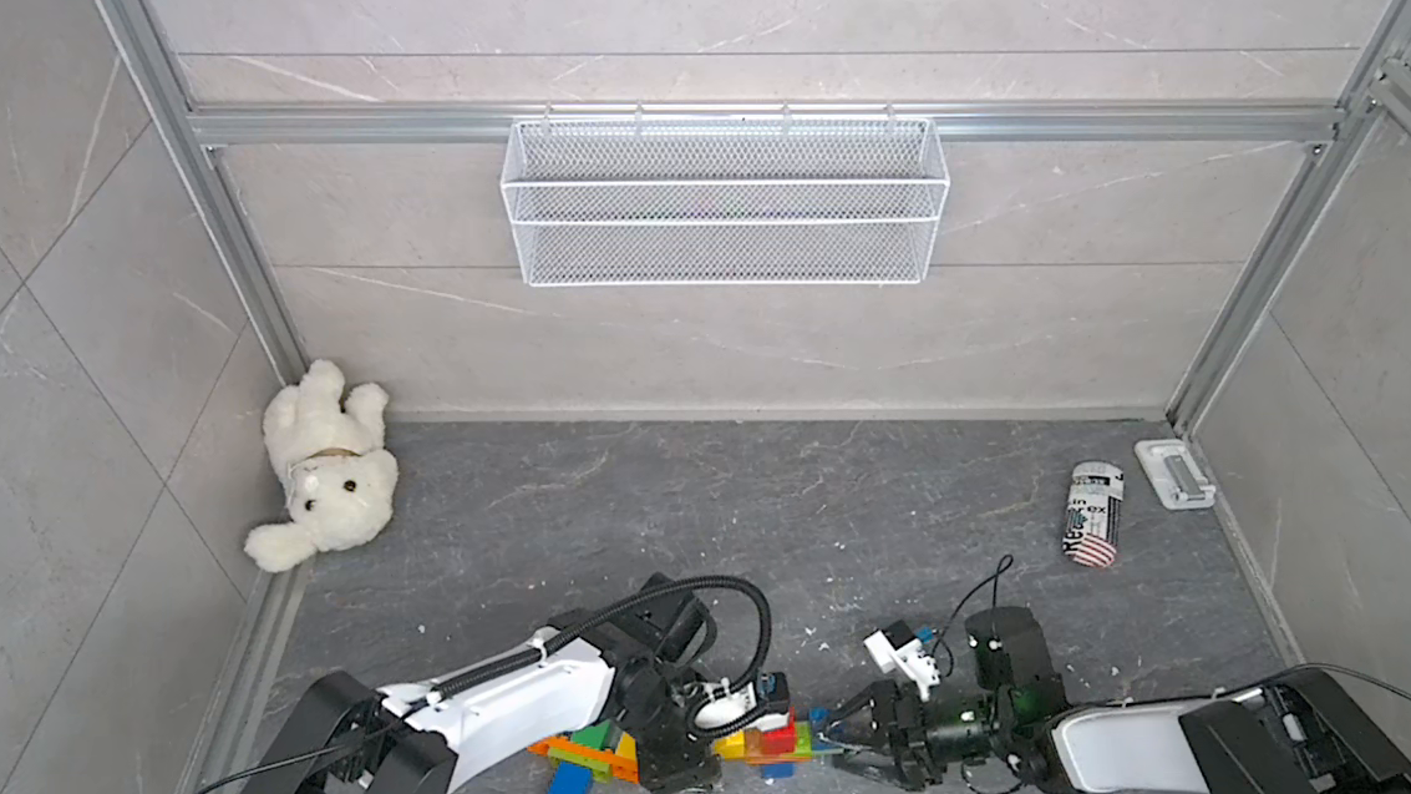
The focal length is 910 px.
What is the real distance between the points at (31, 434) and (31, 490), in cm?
4.8
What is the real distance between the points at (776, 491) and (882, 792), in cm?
40.1
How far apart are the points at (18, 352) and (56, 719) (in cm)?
31.1
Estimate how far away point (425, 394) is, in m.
1.24
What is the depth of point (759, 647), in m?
0.77
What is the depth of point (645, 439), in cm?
121.3
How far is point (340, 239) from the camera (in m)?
1.06
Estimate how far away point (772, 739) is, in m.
0.84
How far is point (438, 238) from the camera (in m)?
1.05
